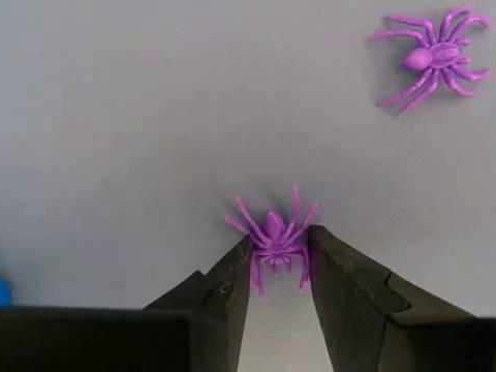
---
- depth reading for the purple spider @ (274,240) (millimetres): 101
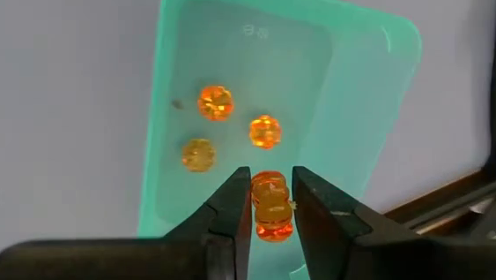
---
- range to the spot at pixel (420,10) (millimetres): 204
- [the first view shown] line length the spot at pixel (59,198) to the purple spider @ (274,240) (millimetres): 67
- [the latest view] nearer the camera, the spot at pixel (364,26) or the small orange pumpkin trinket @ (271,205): small orange pumpkin trinket @ (271,205)
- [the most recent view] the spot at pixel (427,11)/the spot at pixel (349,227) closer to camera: spot at pixel (349,227)
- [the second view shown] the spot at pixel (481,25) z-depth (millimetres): 221
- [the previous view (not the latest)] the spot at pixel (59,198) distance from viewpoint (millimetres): 101
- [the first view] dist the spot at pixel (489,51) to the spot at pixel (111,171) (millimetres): 110
